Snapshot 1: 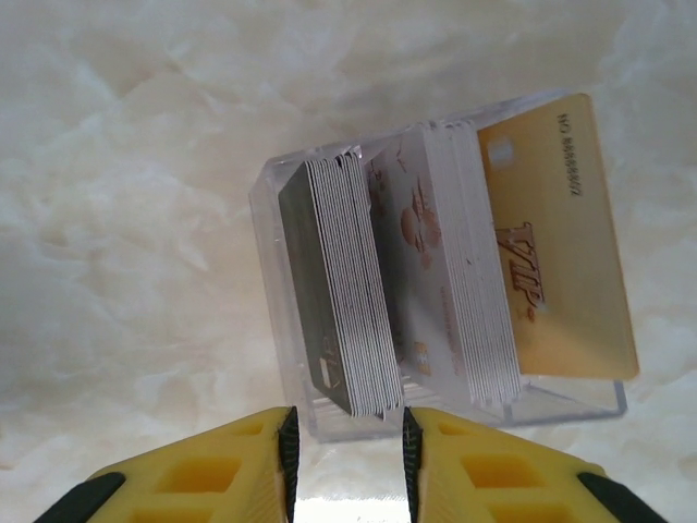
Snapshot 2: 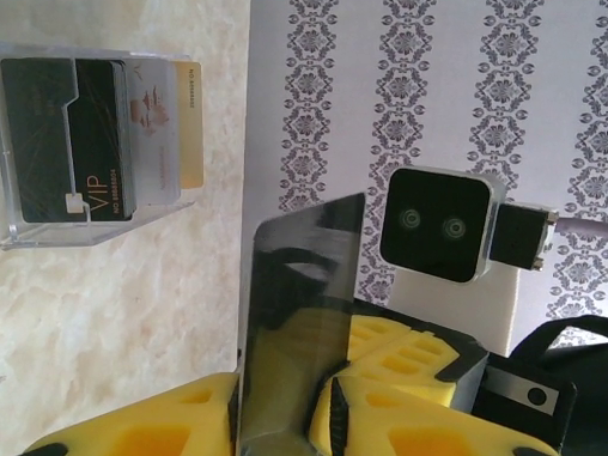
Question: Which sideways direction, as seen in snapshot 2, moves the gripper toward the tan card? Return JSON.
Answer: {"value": "left"}

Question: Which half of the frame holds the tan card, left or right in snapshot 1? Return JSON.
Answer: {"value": "right"}

